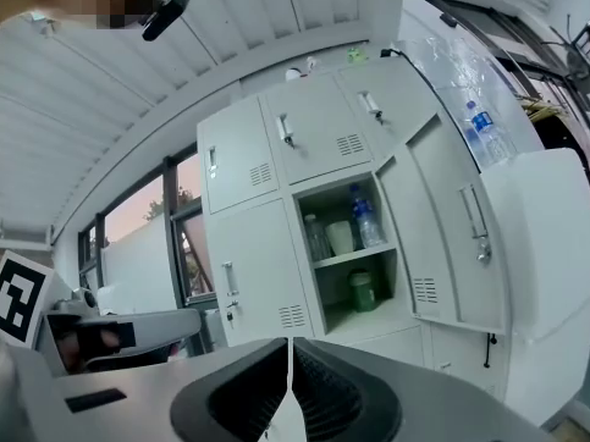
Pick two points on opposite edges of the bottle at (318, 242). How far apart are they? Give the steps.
Physical span ≈ 17.1 cm
Edges: (312, 214), (322, 259)
Span in pixels = √((322 − 312)² + (259 − 214)²) = 46 px
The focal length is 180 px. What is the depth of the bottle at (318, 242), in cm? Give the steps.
Depth = focal length × physical span / span in pixels = 180 × 17.1 / 46 = 66.9 cm
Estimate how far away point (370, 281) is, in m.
0.601
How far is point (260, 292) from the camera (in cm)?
53.5
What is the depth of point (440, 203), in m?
0.306
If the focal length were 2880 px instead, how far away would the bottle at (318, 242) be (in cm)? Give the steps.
Depth = focal length × physical span / span in pixels = 2880 × 17.1 / 46 = 1070.6 cm
